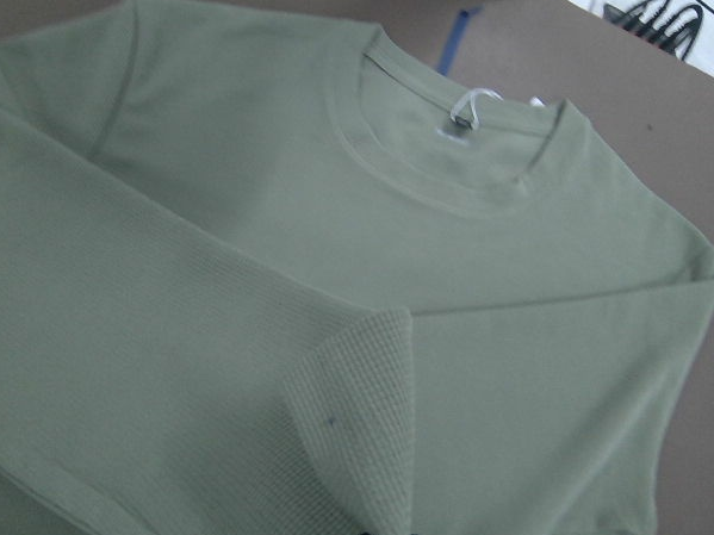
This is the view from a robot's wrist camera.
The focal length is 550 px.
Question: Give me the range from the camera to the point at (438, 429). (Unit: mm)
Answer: About 365 mm

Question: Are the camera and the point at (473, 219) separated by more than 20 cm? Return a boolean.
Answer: True

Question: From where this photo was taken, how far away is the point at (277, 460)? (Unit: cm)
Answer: About 20.8 cm

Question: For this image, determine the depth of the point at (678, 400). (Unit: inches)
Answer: About 16.3 in

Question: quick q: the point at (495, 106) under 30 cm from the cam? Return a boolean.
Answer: False

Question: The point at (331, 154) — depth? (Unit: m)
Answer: About 0.386 m

